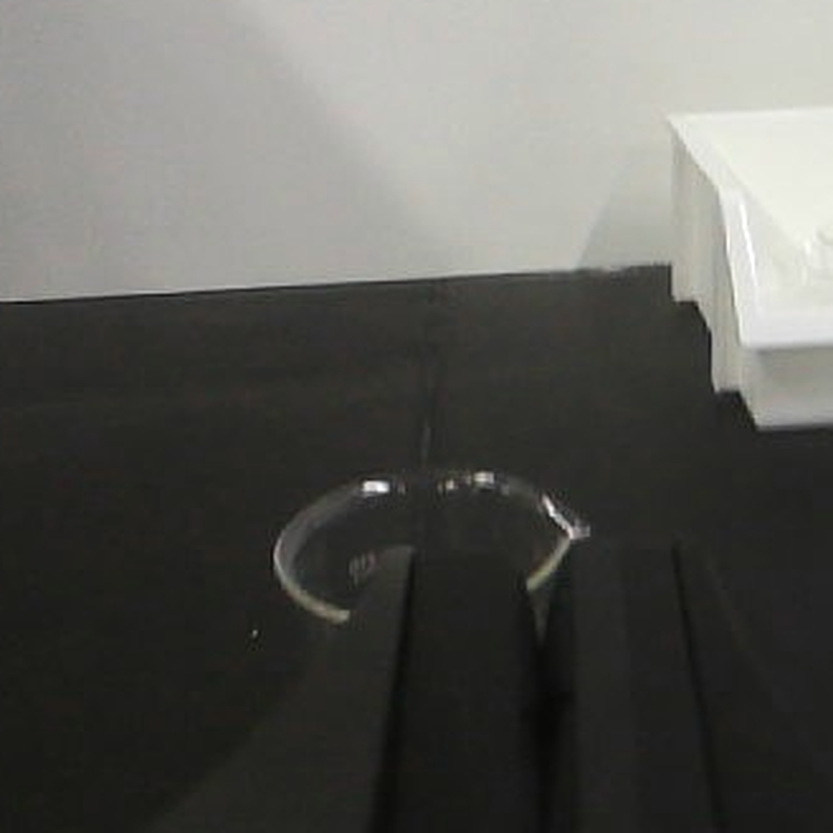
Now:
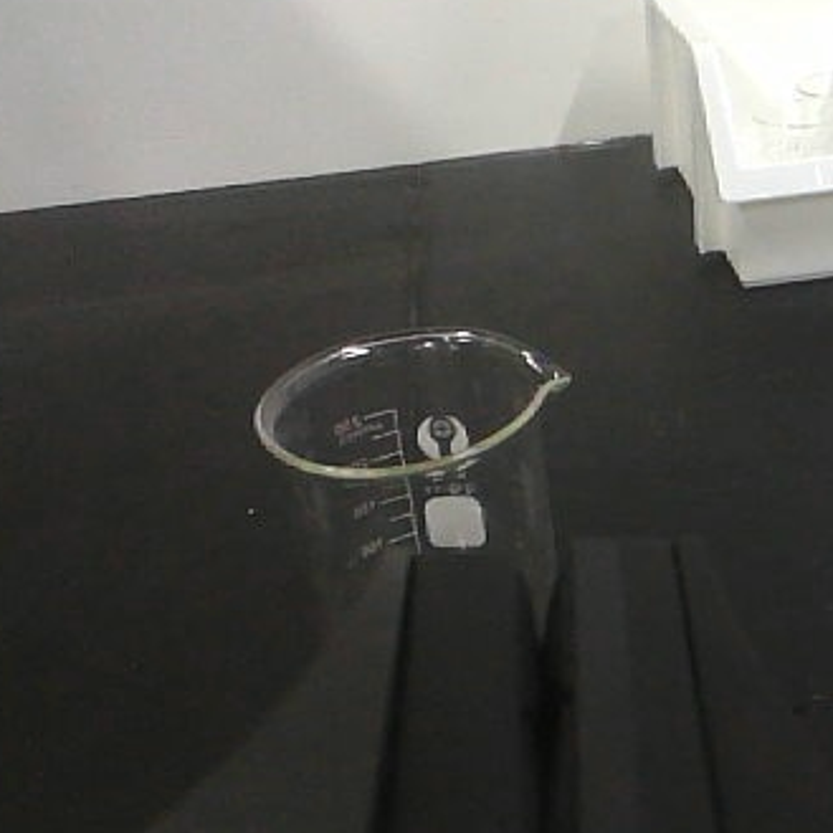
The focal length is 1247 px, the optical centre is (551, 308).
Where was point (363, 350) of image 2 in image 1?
[384, 487]
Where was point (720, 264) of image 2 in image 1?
[735, 405]
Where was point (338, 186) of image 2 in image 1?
[358, 296]
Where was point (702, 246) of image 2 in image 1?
[718, 385]
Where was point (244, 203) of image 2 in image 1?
[264, 308]
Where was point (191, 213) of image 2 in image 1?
[211, 315]
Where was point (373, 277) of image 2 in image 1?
[389, 393]
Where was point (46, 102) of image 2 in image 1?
[79, 196]
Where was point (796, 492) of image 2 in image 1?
[807, 651]
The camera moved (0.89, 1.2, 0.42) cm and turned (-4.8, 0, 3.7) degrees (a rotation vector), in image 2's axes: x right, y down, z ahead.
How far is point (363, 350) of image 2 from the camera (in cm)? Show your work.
In image 1: (384, 487)
Lens distortion: small
Corrected for the turn = (384, 487) rotated by (4.8, 0, -3.7) degrees = (394, 392)
Disparity in y = 392 - 350 = 42 px
Pixels from centre = 392 - 308 = 84 px
Depth = (focal length · move down - pixels from centre · move ahead) / disparity = (1247 · 1.2 - 84 · 0.42) / 42 = (1496.4 - 35.28) / 42 = 1461.12 / 42 = 34.8 cm
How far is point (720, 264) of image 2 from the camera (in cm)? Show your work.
In image 1: (735, 405)
Lens distortion: small
Corrected for the turn = (735, 405) rotated by (4.8, 0, -3.7) degrees = (737, 288)
Disparity in y = 288 - 264 = 24 px
Pixels from centre = 288 - 308 = -20 px
Depth = (focal length · move down - pixels from centre · move ahead) / disparity = (1247 · 1.2 - (-20) · 0.42) / 24 = (1496.4 - (-8.4)) / 24 = 1504.8 / 24 = 62.7 cm
